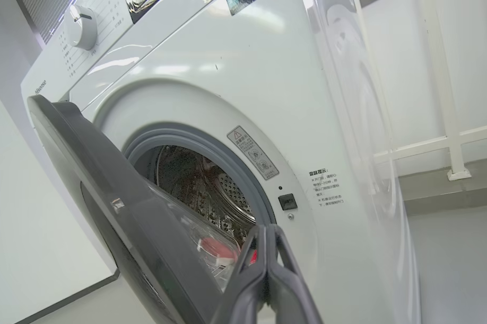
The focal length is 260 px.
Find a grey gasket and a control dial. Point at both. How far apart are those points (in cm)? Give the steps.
Grey gasket: at (193, 139), depth ≈ 38.3 cm
Control dial: at (81, 26), depth ≈ 29.6 cm
Offset across the image ≈ 16.3 cm
Depth offset = 38.3 - 29.6 = 8.7 cm
Total distance = √(offset across the image² + depth offset²) = √(16.3² + 8.7²) = 18.5 cm
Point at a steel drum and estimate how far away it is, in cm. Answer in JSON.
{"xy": [203, 186], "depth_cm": 75.3}
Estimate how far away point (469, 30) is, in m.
0.86
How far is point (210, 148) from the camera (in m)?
0.38
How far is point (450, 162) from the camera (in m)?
1.03
